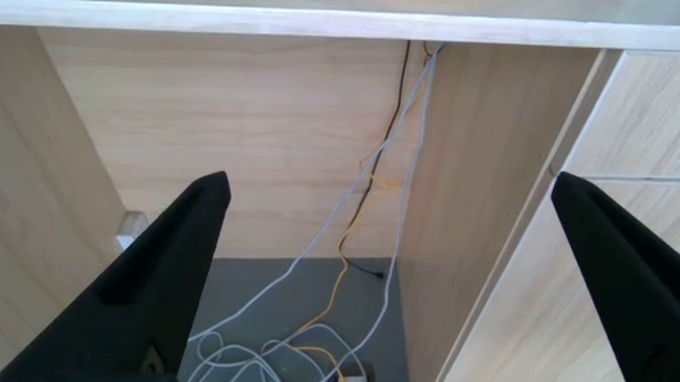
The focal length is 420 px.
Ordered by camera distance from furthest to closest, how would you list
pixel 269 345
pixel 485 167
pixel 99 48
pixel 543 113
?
pixel 269 345
pixel 99 48
pixel 485 167
pixel 543 113

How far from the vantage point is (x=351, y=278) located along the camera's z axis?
1.214 metres

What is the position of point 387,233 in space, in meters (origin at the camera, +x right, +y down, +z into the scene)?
(0.135, 0.120, 1.178)

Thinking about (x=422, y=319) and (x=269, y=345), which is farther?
(x=269, y=345)

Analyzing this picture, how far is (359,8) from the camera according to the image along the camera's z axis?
0.888ft

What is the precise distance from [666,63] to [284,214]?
933 mm

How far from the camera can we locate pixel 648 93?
31.4cm

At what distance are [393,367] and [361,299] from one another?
0.200m

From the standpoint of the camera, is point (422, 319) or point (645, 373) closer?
point (645, 373)

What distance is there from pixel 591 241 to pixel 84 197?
1039 millimetres

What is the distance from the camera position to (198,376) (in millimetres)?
1060

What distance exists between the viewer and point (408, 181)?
40.75 inches

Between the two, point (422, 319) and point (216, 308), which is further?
point (216, 308)

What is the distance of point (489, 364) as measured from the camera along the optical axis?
27.09 inches

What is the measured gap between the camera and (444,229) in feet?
2.438

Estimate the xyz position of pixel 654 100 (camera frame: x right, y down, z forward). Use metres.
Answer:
(0.246, -0.070, 0.319)

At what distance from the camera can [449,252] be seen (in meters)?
0.712

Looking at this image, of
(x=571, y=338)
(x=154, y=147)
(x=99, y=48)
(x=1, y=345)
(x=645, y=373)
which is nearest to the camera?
(x=645, y=373)

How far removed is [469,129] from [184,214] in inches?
22.37

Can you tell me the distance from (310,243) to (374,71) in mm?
564

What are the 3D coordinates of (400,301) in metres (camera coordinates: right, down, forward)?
(0.170, 0.309, 1.167)

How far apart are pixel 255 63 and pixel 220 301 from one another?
0.668 meters

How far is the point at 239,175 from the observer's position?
104.3cm
